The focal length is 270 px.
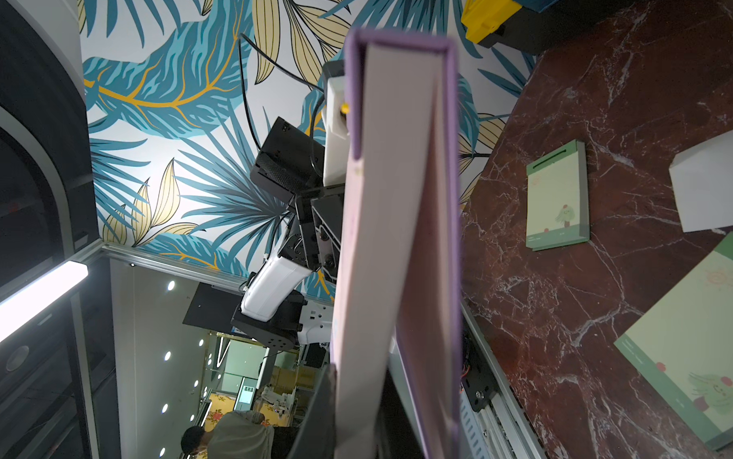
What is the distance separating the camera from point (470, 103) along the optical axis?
663 mm

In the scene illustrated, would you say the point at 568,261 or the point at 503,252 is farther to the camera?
the point at 503,252

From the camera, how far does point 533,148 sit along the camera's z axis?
1.749ft

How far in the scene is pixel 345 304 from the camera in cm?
6.4

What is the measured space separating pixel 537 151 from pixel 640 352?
338 mm

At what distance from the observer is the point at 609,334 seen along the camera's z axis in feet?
1.12

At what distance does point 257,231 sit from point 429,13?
65.7cm

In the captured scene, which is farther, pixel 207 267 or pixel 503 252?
pixel 207 267

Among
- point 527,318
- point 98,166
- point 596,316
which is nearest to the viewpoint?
point 596,316

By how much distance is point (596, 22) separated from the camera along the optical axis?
456 mm

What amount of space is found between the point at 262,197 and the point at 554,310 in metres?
0.67

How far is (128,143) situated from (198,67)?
26.3 centimetres

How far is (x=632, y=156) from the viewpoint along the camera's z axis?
362 mm

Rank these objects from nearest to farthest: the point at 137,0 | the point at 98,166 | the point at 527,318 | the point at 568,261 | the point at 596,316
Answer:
the point at 596,316
the point at 568,261
the point at 527,318
the point at 137,0
the point at 98,166

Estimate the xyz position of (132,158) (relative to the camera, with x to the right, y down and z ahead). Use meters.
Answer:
(-0.593, -0.168, 0.656)

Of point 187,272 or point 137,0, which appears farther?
point 187,272

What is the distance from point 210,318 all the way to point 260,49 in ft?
2.60

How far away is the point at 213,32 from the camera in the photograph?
55.5 cm

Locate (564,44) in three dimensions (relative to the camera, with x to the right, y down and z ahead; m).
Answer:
(0.367, -0.320, 0.515)

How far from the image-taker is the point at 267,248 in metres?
0.80

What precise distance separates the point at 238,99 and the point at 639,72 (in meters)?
0.71

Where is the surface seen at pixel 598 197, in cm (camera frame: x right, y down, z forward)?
(31.8, -4.1, 39.0)

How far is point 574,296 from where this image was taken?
1.285 feet
